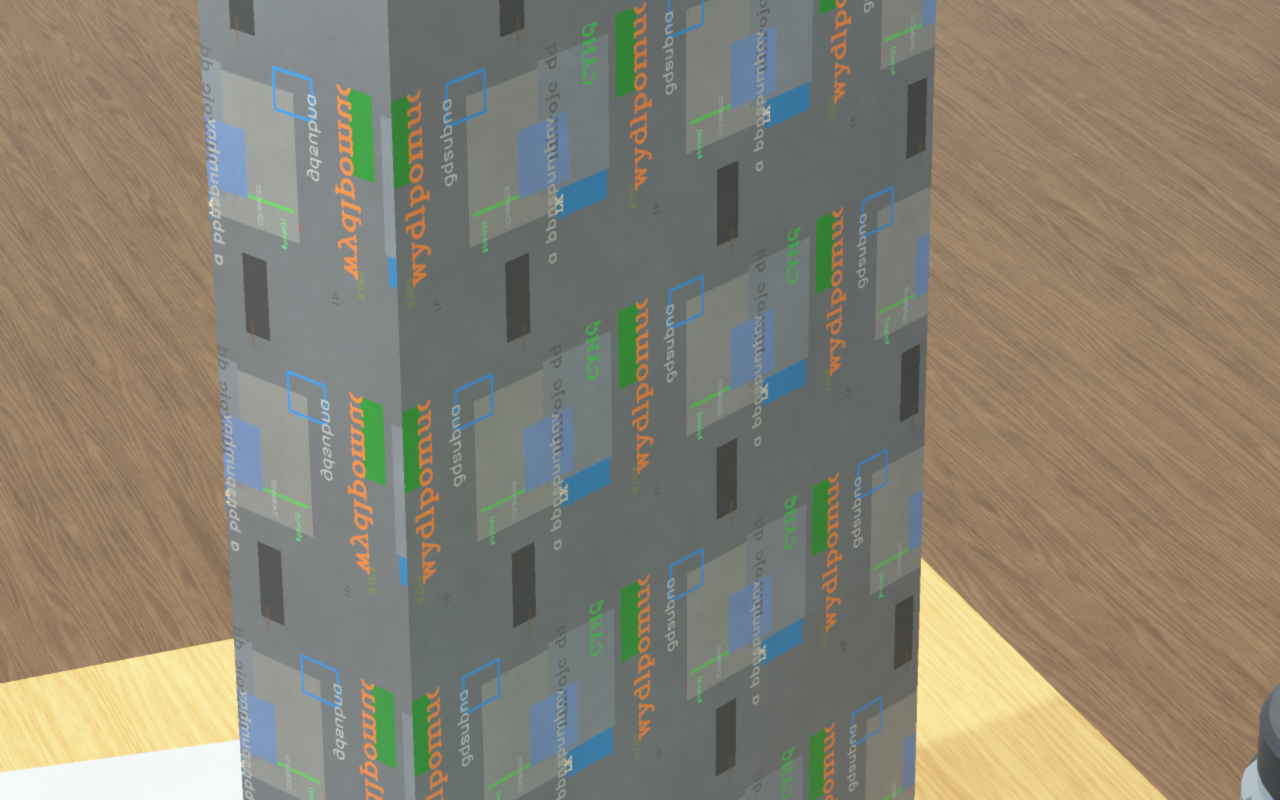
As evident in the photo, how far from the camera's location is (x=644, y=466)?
923 millimetres

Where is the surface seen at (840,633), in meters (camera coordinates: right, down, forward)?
(0.051, 0.059, 1.005)

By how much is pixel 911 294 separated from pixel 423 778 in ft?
0.608

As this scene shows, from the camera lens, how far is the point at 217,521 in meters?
3.296

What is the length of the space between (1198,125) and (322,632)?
327.6 cm

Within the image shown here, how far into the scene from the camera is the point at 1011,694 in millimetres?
1158

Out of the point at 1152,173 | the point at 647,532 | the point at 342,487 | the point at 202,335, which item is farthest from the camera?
the point at 1152,173

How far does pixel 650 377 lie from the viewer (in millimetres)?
915

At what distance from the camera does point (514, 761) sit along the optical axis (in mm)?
917

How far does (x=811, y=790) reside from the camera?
101.6 centimetres

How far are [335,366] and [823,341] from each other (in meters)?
0.150

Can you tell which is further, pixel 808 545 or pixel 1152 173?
pixel 1152 173

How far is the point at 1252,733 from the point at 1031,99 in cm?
131.6

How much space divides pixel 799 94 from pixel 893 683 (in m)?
0.179

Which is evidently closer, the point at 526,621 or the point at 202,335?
the point at 526,621

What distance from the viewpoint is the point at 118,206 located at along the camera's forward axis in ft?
12.834

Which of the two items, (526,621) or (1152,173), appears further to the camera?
(1152,173)

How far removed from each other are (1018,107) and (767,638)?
3199 millimetres

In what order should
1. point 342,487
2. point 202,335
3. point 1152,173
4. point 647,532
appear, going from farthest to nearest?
point 1152,173 > point 202,335 > point 647,532 > point 342,487

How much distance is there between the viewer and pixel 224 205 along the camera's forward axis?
2.852ft

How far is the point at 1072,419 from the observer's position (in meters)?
3.462

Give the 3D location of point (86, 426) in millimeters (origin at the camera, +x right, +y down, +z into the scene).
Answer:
(-480, 23, 3462)

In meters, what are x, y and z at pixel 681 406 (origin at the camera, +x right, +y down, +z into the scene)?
(0.010, 0.002, 0.927)
